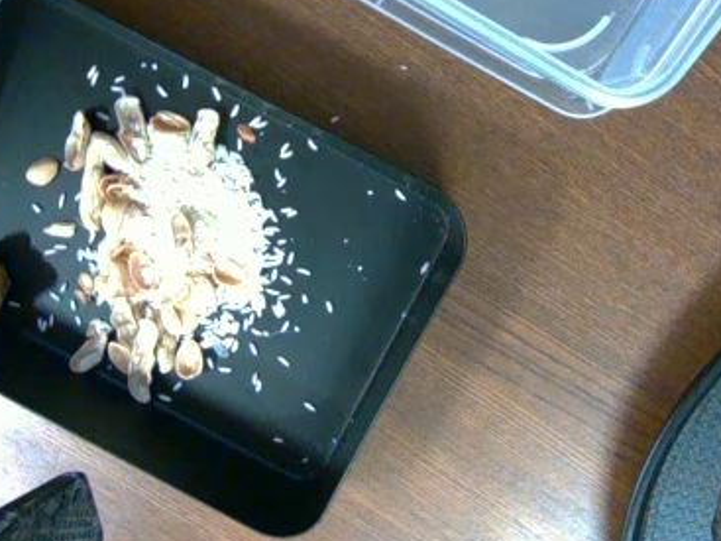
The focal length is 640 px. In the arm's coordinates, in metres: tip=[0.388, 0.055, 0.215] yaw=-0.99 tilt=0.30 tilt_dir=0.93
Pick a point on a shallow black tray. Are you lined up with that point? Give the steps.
Shallow black tray: at (370, 406)
Spot straight below the gripper: (458, 273)
Offset right in the picture ≈ -0.043 m
Offset up in the picture ≈ -0.070 m
Picture right, in the arm's axes = (cos(yaw), sin(yaw)) = (cos(-0.99), sin(-0.99)) = (0.549, -0.836)
Picture up, in the arm's axes = (-sin(yaw), cos(yaw)) = (0.836, 0.549)
Move = offset right · picture right + offset up · picture up = -0.043 · (0.549, -0.836) + (-0.070) · (0.836, 0.549) = (-0.082, -0.002) m
New position = tip + move = (0.388, 0.055) + (-0.082, -0.002) = (0.306, 0.053) m
Length of the move = √((-0.082)² + (-0.002)²) = 0.082 m
Lined up (within 0.02 m)? 0.082 ≥ 0.02, so no
